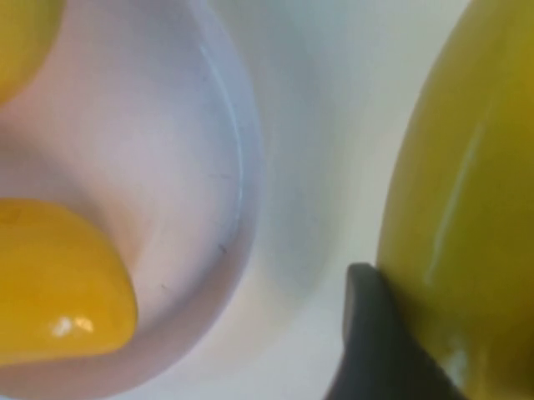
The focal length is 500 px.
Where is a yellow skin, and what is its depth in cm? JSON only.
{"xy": [68, 299], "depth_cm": 17.5}
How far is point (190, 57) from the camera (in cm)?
19.8
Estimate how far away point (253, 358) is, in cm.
21.8
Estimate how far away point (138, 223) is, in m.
0.215
